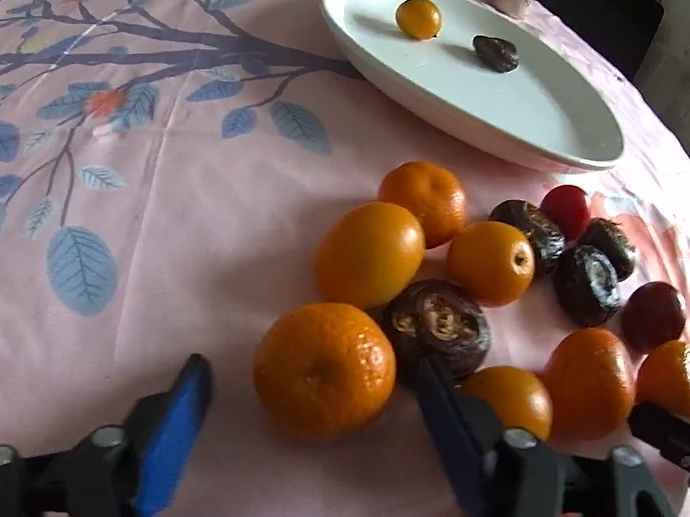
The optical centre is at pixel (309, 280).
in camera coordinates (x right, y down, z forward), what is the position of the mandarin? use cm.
[0.3, 2.8, 9.8]
